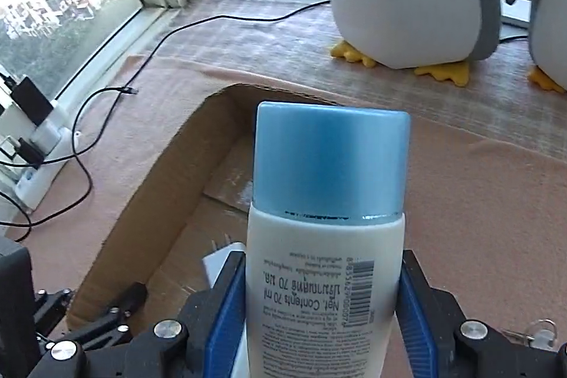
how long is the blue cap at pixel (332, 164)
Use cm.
~4.1cm
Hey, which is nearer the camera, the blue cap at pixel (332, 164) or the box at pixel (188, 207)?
the blue cap
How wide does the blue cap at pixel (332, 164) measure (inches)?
~1.1in
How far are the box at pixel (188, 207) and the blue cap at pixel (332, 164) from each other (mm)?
~263mm
